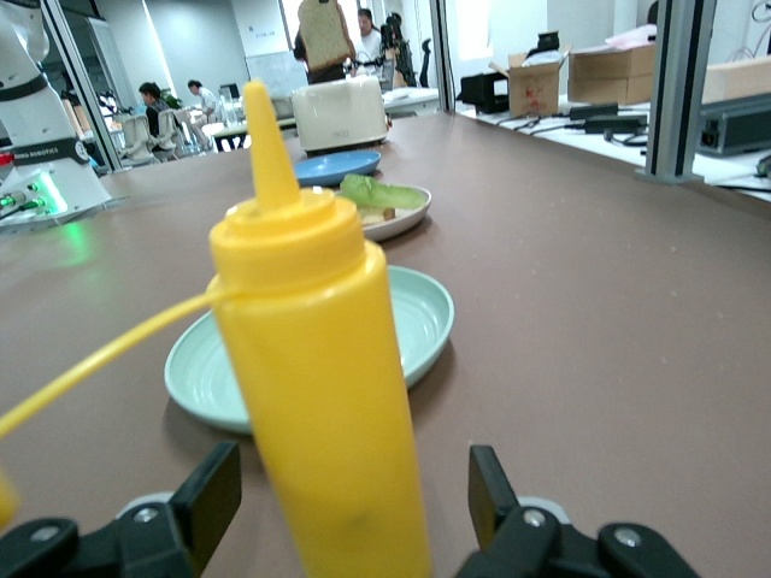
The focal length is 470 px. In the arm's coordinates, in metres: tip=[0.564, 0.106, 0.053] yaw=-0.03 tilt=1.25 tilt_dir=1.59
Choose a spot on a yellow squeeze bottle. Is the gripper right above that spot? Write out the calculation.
Yellow squeeze bottle: at (306, 318)
Going straight down, the gripper lands at: (384, 562)
Offset right in the picture ≈ 0.005 m, ignoring height (the point only appears left of the landing spot because of the viewpoint)
Offset up in the picture ≈ -0.033 m, ignoring height (the point only appears above the landing spot because of the viewpoint)
Picture right, in the arm's axes = (cos(yaw), sin(yaw)) = (cos(-0.03), sin(-0.03)) = (1.000, -0.030)
Picture up, in the arm's axes = (-sin(yaw), cos(yaw)) = (0.030, 1.000)
Move = offset right × picture right + offset up × picture up = 0.005 × (1.000, -0.030) + (-0.033) × (0.030, 1.000) = (0.004, -0.033) m
New position = tip + move = (0.564, 0.106) + (0.004, -0.033) = (0.568, 0.073) m
Distance to move = √(0.004² + (-0.033)²) = 0.033 m
Lined up (within 0.02 m)? 0.033 ≥ 0.02, so no
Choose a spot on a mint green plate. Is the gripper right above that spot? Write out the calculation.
Mint green plate: at (199, 376)
Going straight down, the gripper lands at: (384, 562)
Offset right in the picture ≈ -0.120 m
Offset up in the picture ≈ 0.132 m
Picture right, in the arm's axes = (cos(yaw), sin(yaw)) = (cos(-0.03), sin(-0.03)) = (1.000, -0.030)
Picture up, in the arm's axes = (-sin(yaw), cos(yaw)) = (0.030, 1.000)
Move = offset right × picture right + offset up × picture up = -0.120 × (1.000, -0.030) + 0.132 × (0.030, 1.000) = (-0.116, 0.136) m
New position = tip + move = (0.564, 0.106) + (-0.116, 0.136) = (0.448, 0.242) m
Distance to move = √((-0.116)² + 0.136²) = 0.179 m
Lined up (within 0.02 m)? 0.179 ≥ 0.02, so no
